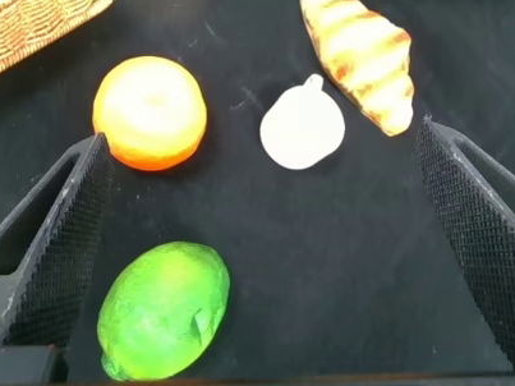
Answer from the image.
Would a person facing the camera need to reach to their right to get the croissant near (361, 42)?
no
To hold on to the croissant for as long as possible while panning, which way should the camera go, left or right?
right
If a horizontal line swept up the image from its bottom edge, which would it touch first, the croissant or the green fruit near (165, 302)?
the green fruit
Turn the image a quarter turn anticlockwise: which of the green fruit near (165, 302) or the croissant is then nearer the right-hand edge?
the green fruit
